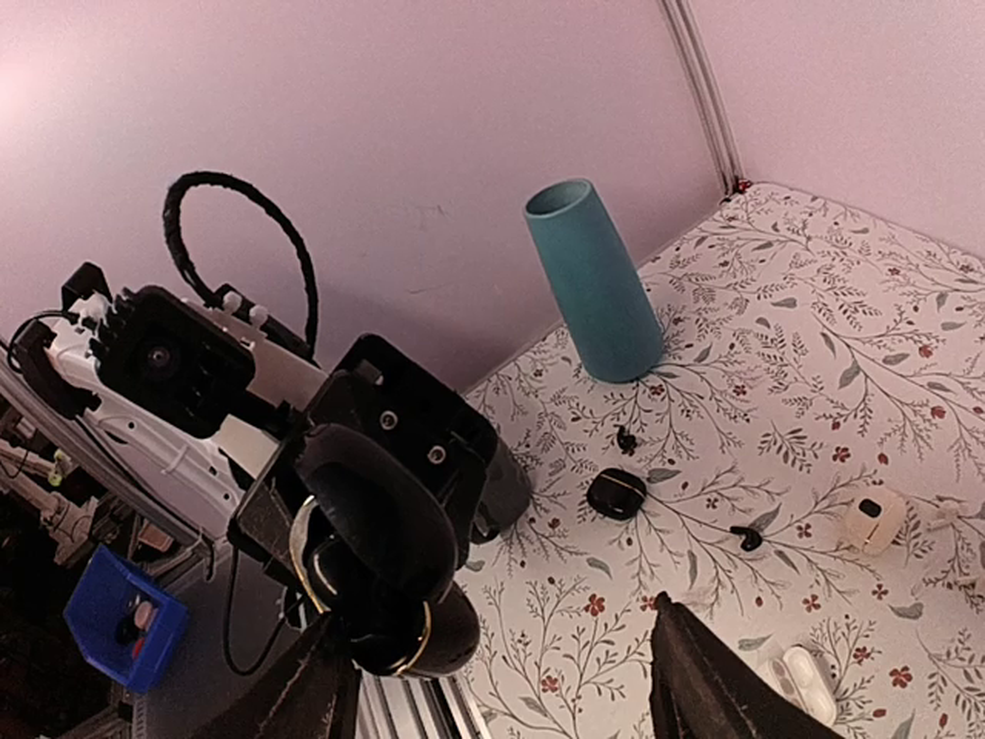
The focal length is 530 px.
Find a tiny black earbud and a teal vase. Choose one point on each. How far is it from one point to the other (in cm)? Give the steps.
Tiny black earbud: at (750, 538), depth ≈ 36.8 cm
Teal vase: at (593, 277), depth ≈ 48.6 cm
Offset across the image ≈ 24.6 cm
Depth offset = 48.6 − 36.8 = 11.8 cm
Straight-line distance = √(offset across the image² + depth offset²) = √(24.6² + 11.8²) = 27.3 cm
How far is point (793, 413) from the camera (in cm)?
43.5
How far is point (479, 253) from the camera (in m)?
0.68
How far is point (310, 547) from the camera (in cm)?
11.6
